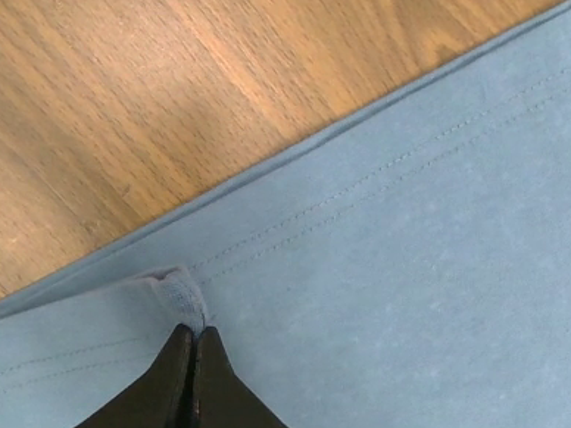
The distance from the camera to the point at <408, 344> is 0.210 m.
Of the point at <94, 15> and the point at <540, 300>, the lower depth value goes to the point at <94, 15>.
From the viewpoint of this photo, the point at <155, 340> is 0.188 m away.
Along the camera's viewing axis, the point at <455, 358> is 0.214 m out.
The distance from the point at <278, 290> to the point at <455, 358> is 0.072 m.
